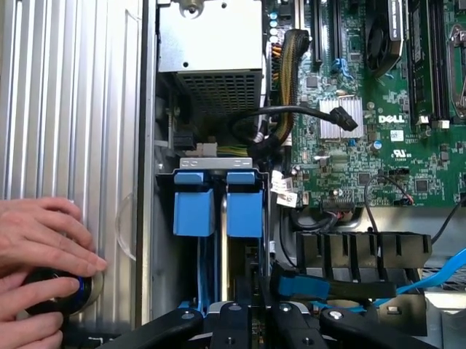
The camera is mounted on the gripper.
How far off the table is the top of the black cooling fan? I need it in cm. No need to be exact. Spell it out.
nine centimetres
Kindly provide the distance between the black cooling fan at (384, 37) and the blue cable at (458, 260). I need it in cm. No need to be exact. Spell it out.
nineteen centimetres
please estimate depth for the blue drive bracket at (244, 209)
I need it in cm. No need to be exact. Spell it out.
seventeen centimetres
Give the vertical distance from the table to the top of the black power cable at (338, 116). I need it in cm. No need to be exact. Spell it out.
eleven centimetres
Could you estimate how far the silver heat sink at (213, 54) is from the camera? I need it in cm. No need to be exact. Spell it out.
seventeen centimetres
